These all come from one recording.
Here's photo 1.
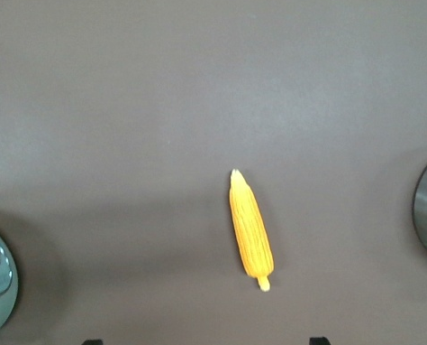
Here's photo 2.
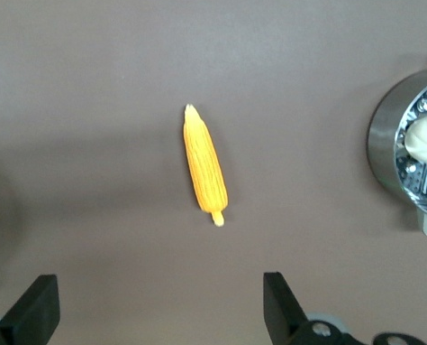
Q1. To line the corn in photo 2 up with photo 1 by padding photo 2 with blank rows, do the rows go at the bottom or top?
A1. top

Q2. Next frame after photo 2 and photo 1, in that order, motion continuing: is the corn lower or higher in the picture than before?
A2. lower

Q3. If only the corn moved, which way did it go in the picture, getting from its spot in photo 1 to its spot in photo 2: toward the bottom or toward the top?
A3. toward the top

